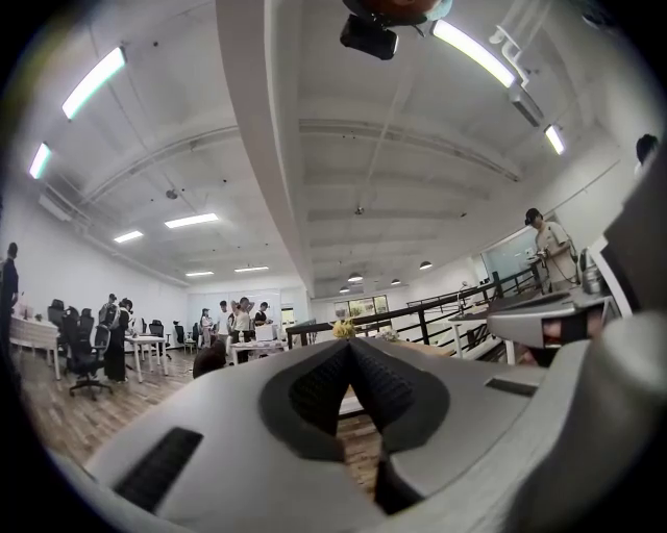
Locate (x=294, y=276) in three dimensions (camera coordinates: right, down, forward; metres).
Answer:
(-1.756, 0.372, 6.056)

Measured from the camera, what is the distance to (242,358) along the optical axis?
2.700 m

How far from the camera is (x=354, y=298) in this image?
256.08 inches

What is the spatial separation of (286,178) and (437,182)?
368.8 centimetres

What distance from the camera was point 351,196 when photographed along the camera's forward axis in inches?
141.21

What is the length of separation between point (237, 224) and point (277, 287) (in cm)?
282.4

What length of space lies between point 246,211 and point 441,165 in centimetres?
470.3

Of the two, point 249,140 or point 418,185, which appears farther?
point 418,185

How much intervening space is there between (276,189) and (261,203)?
2262 mm

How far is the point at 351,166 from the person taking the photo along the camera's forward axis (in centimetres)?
277.4

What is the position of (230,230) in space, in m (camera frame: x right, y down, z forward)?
(-3.145, -1.061, 4.004)

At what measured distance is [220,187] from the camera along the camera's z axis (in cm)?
259.3

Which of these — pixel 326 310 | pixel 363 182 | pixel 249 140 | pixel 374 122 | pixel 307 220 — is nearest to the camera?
pixel 249 140

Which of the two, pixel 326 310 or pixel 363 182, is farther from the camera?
pixel 326 310

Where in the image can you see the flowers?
[343,330]

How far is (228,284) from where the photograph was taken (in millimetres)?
5494

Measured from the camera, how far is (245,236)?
4.487m

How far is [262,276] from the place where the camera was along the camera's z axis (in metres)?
5.861
